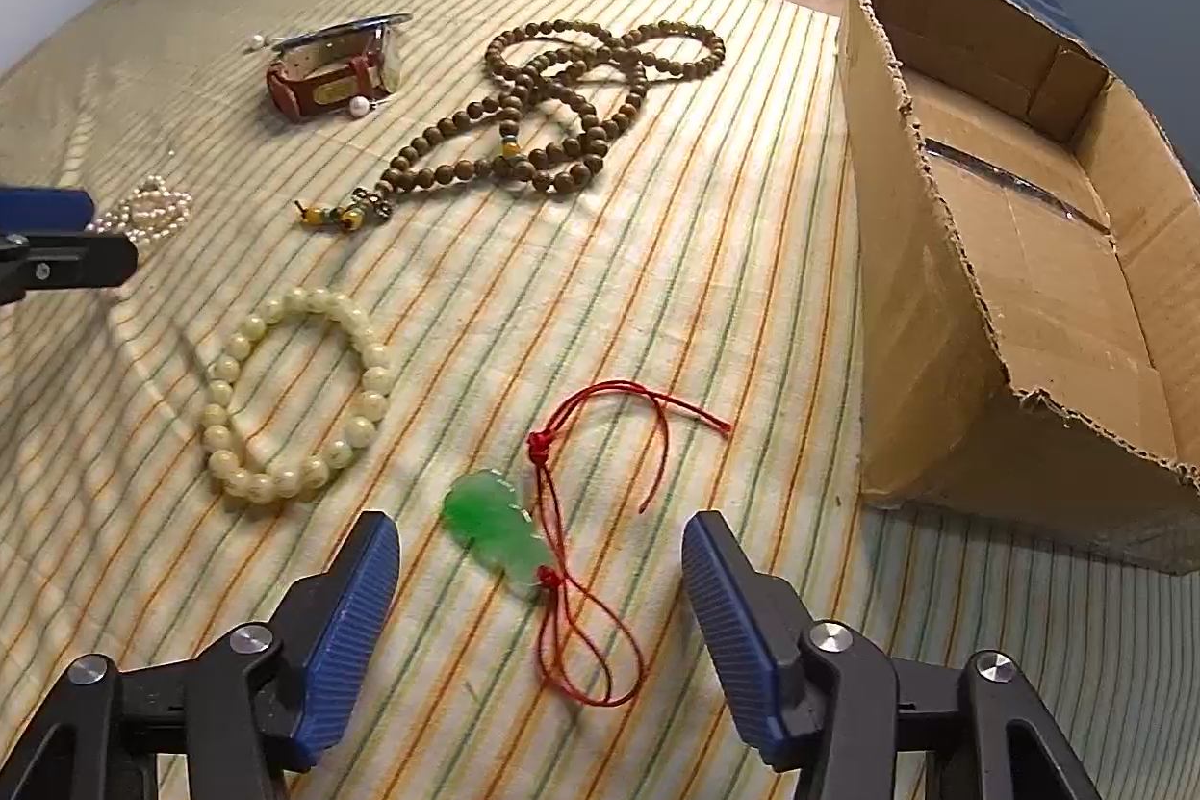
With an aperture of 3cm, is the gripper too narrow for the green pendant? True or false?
False
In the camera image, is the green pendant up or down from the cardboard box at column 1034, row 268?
Down
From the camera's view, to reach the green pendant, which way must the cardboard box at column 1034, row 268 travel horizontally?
Left
